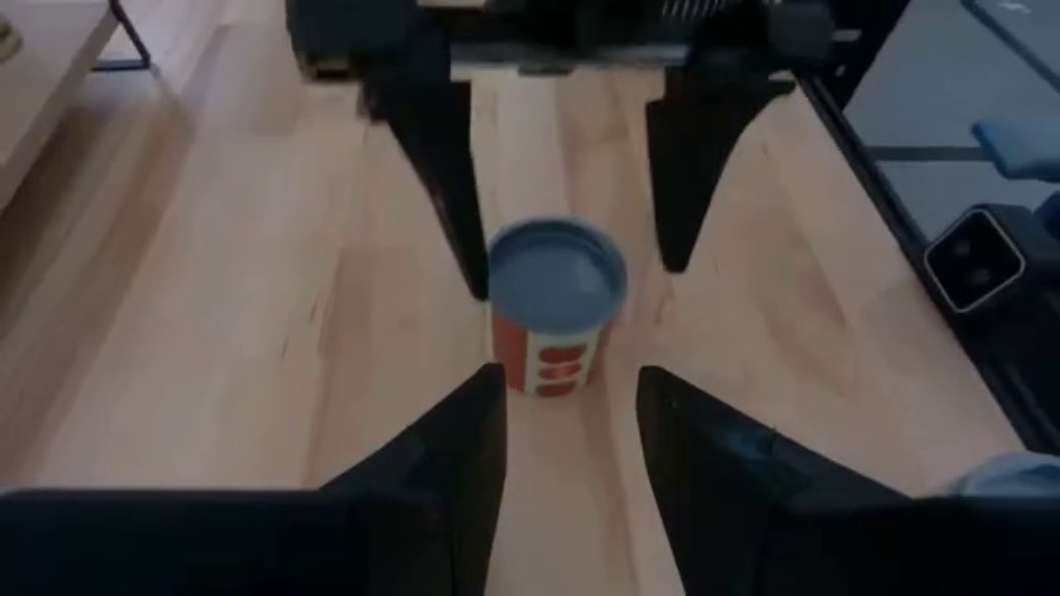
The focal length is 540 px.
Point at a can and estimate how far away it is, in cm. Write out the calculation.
Location: (557, 265)
Edges: (558, 219), (558, 396)
Apparent span = 396 - 219 = 177 px
Physical span: about 8.2 cm
Depth = focal length * physical span / apparent span = 540 * 8.2 / 177 = 25.0 cm
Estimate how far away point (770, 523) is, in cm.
6.0
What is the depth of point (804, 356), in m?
0.280
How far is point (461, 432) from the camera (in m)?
0.074
